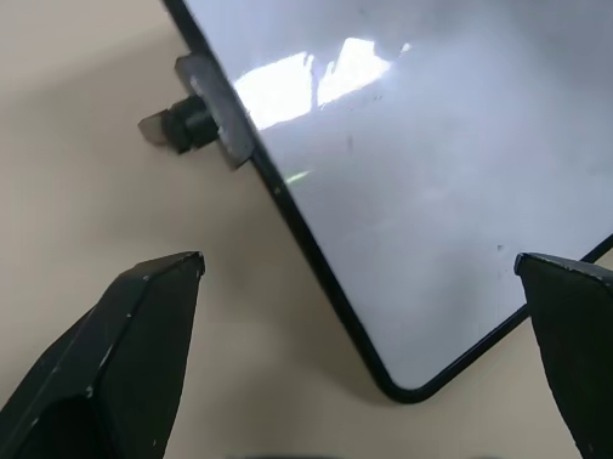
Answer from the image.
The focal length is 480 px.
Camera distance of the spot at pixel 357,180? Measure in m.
Approx. 0.132 m

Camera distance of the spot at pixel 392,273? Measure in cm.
Approx. 13.2 cm

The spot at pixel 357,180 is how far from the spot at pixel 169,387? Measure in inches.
Approx. 2.9 in

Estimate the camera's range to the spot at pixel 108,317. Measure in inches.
Approx. 2.7 in

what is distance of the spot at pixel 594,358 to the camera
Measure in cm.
Approx. 7.5 cm

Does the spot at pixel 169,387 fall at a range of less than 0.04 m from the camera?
No

